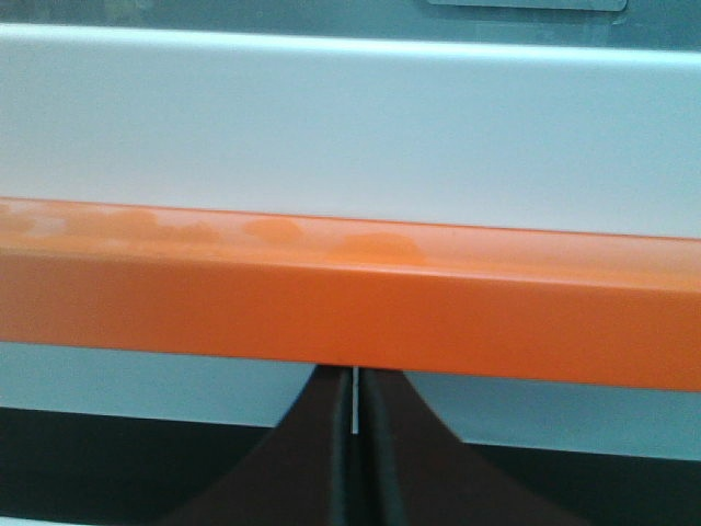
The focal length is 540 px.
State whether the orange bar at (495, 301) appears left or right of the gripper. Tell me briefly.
To bring the tool in line with the orange bar at (495, 301), nudge it right.

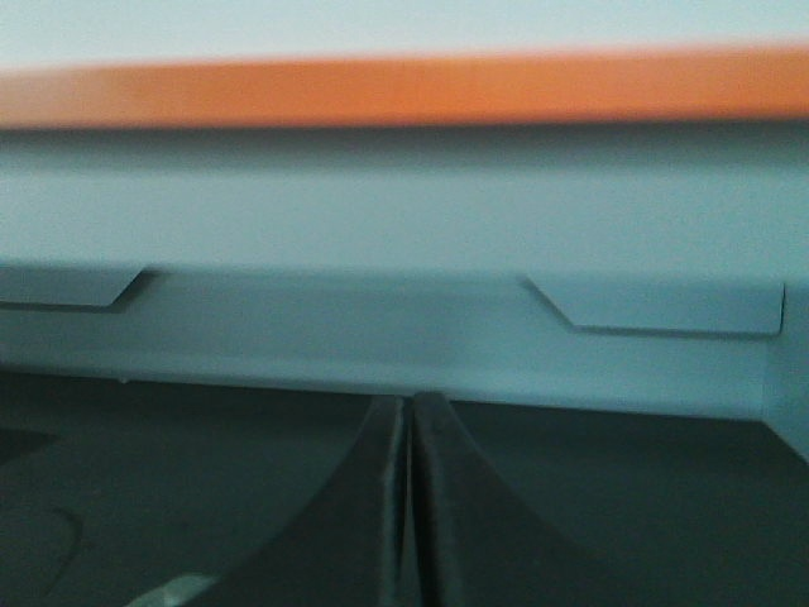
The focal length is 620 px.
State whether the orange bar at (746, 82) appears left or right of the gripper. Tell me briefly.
To bring the tool in line with the orange bar at (746, 82), nudge it right.

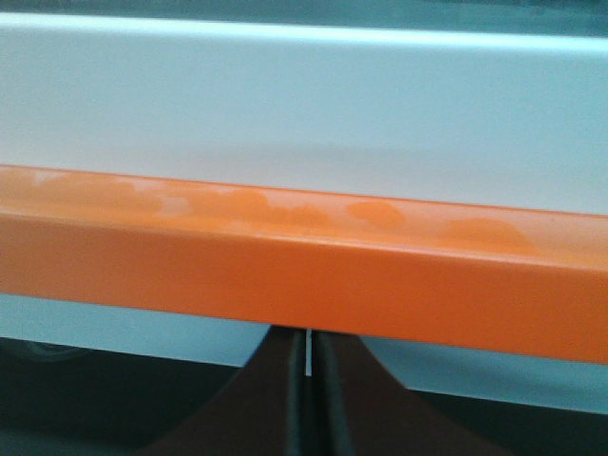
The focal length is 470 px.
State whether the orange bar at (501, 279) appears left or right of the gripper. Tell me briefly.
To bring the tool in line with the orange bar at (501, 279), nudge it right.

